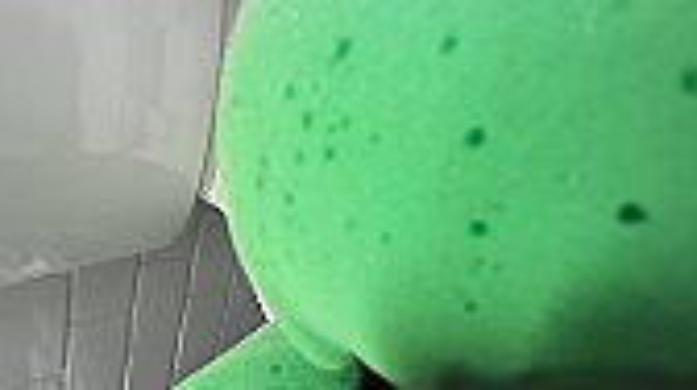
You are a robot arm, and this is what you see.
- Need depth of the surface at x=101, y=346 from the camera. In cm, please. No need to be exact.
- Approx. 54 cm.
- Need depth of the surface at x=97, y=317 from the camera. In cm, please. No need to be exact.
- Approx. 52 cm.
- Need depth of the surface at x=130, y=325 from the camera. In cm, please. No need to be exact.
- Approx. 56 cm.
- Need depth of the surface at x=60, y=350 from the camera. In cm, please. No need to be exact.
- Approx. 50 cm.
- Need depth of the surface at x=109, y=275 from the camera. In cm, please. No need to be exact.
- Approx. 51 cm.
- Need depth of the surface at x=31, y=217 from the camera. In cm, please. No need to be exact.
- Approx. 29 cm.
